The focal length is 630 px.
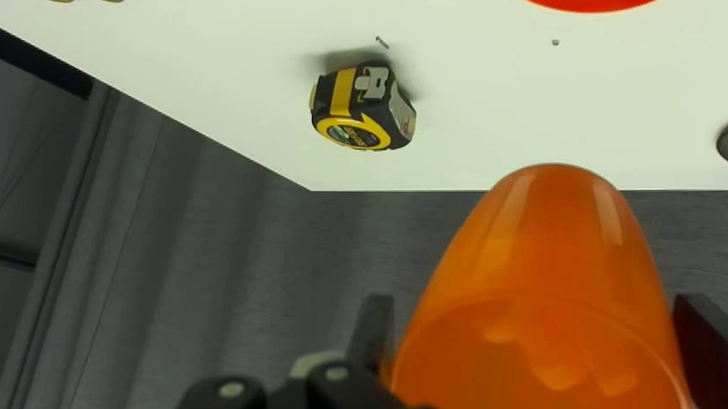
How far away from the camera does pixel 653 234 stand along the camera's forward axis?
98.5cm

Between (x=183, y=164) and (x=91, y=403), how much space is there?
0.68m

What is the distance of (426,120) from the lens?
1.830 ft

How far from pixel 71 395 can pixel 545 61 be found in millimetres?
1690

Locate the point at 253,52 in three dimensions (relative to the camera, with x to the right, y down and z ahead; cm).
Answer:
(-8.5, -11.9, 50.8)

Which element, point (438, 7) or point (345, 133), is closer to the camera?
point (438, 7)

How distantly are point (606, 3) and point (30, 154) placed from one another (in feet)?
7.60

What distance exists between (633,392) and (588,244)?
4.2 cm

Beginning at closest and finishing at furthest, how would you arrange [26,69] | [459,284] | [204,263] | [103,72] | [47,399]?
[459,284], [103,72], [204,263], [47,399], [26,69]

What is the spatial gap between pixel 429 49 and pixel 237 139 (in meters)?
0.35

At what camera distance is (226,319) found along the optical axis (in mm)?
1494

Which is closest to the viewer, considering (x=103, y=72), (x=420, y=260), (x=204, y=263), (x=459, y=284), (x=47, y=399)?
(x=459, y=284)

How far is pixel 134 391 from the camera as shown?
1605 mm

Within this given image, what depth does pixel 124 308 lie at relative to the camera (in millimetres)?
1711

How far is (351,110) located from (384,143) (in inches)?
2.17

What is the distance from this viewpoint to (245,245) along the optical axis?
151.8 cm

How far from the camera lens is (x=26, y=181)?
2.26 metres

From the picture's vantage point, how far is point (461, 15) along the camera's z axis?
389 mm

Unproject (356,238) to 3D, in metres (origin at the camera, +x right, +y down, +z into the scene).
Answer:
(-0.015, 0.072, 1.340)

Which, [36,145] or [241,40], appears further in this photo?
[36,145]

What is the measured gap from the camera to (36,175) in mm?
2285

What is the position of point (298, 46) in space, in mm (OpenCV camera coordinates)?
(-48, -117, 484)

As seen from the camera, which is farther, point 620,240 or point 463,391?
point 463,391
